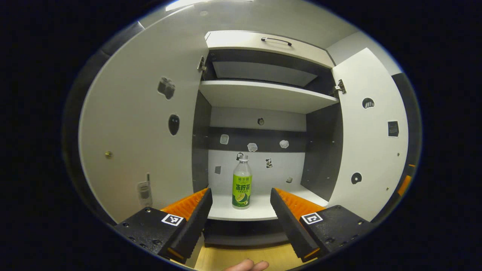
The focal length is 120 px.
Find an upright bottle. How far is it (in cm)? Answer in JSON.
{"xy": [241, 186], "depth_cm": 33.6}
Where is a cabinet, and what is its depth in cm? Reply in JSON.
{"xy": [263, 95], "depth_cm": 37.5}
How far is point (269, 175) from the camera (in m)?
0.53
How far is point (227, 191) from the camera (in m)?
0.49
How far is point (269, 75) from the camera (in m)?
0.48
